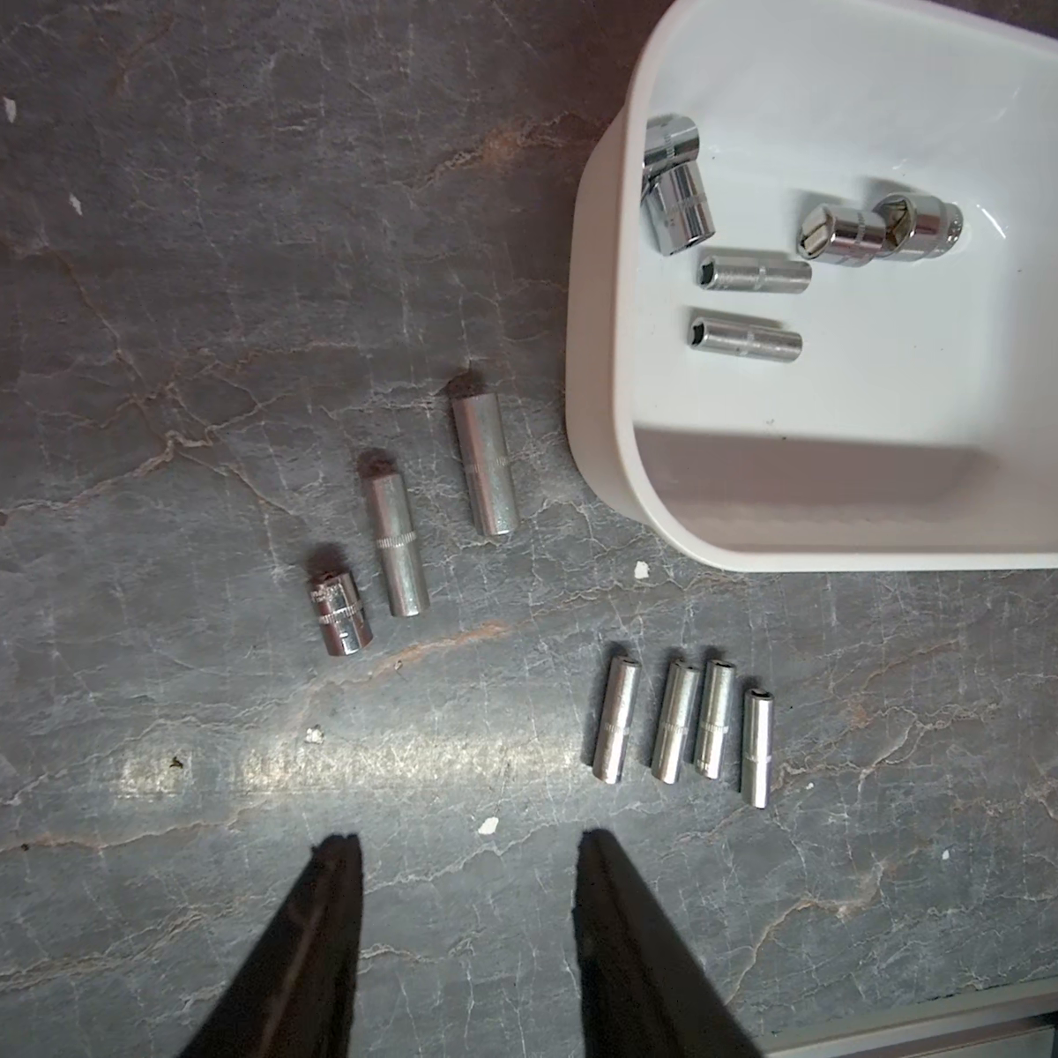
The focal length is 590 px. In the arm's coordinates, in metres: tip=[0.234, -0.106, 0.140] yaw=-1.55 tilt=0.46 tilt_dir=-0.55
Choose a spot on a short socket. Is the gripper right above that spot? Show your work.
Short socket: at (340, 611)
Spot straight below the gripper: (375, 640)
Gap right in the image ≈ -0.014 m
Gap up in the image ≈ 0.014 m
Image right, in the arm's axes = (cos(yaw), sin(yaw)) = (cos(-1.55), sin(-1.55)) = (0.021, -1.000)
Image up, in the arm's axes = (-sin(yaw), cos(yaw)) = (1.000, 0.021)
Move = gap right × image right + gap up × image up = -0.014 × (0.021, -1.000) + 0.014 × (1.000, 0.021) = (0.014, 0.014) m
Target = tip + move = (0.234, -0.106) + (0.014, 0.014) = (0.248, -0.092) m
Length of the move = √(0.014² + 0.014²) = 0.01980 m
Lined up (within 0.02 m)? 0.01980 < 0.02, so yes
